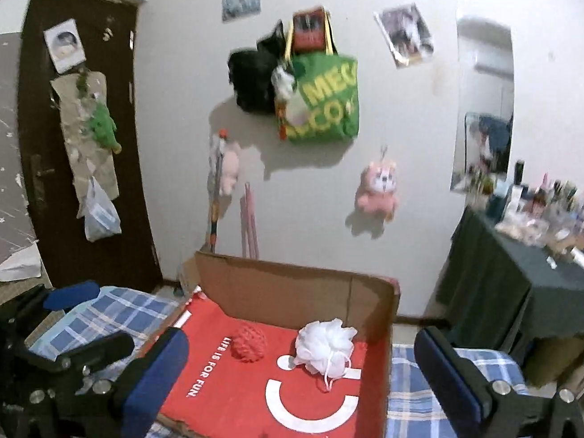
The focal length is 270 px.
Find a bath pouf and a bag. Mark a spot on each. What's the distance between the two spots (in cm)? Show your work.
Bath pouf: at (248, 346), depth ≈ 39.8 cm
Bag: at (102, 221), depth ≈ 109.5 cm
Difference in the image plane ≈ 94.8 cm
Depth difference = 109.5 - 39.8 = 69.7 cm
Distance = √(difference in the image plane² + depth difference²) = √(94.8² + 69.7²) = 117.7 cm
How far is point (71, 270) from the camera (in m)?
1.04
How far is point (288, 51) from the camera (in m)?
0.91
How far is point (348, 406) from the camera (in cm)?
34.7
